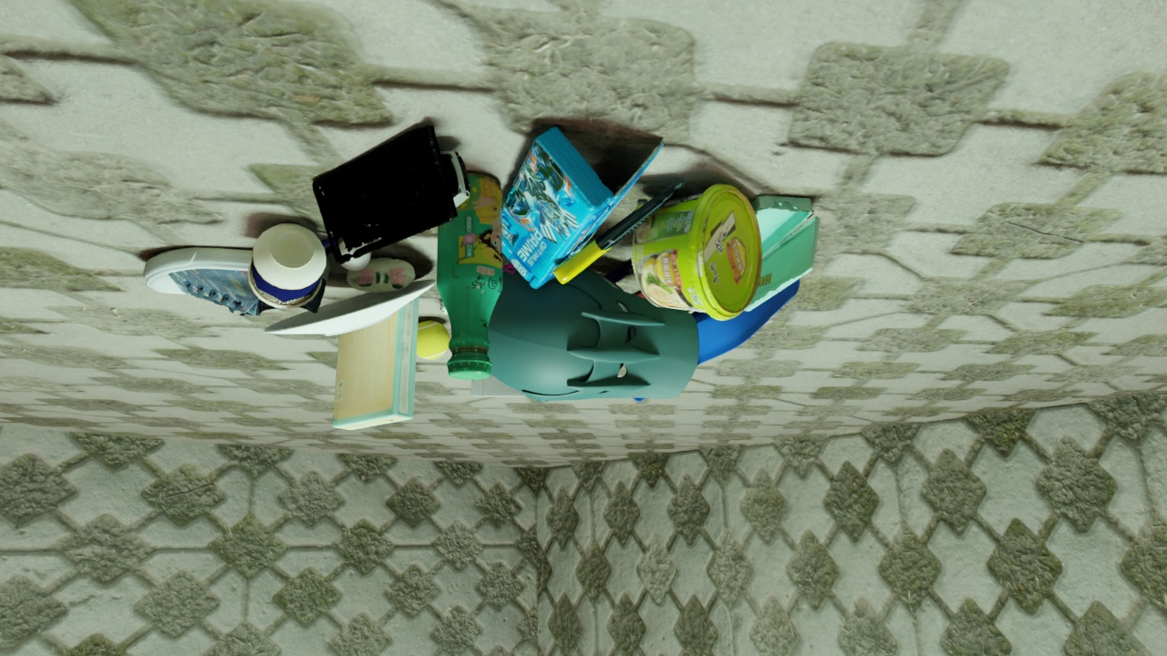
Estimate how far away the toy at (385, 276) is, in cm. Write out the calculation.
Endpoints: (346, 277), (415, 272)
True span ~ 9.0 cm
Apparent span = sqrt((415 - 346)**2 + (277 - 272)**2) = 69 px
Focal length ~ 840 px
Depth = focal length * true span / apparent span = 840 * 9.0 / 69 = 109.6 cm
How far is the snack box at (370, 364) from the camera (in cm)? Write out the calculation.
Endpoints: (405, 305), (399, 422)
True span ~ 17.4 cm
Apparent span = sqrt((405 - 399)**2 + (422 - 305)**2) = 117 px
Depth = focal length * true span / apparent span = 840 * 17.4 / 117 = 124.9 cm
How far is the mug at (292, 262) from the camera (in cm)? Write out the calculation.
Endpoints: (287, 223), (287, 308)
True span ~ 10.1 cm
Apparent span = 308 - 223 = 85 px
Depth = focal length * true span / apparent span = 840 * 10.1 / 85 = 99.8 cm
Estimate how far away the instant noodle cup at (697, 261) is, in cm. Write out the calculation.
Endpoints: (718, 183), (718, 320)
True span ~ 15.1 cm
Apparent span = 320 - 183 = 137 px
Depth = focal length * true span / apparent span = 840 * 15.1 / 137 = 92.6 cm
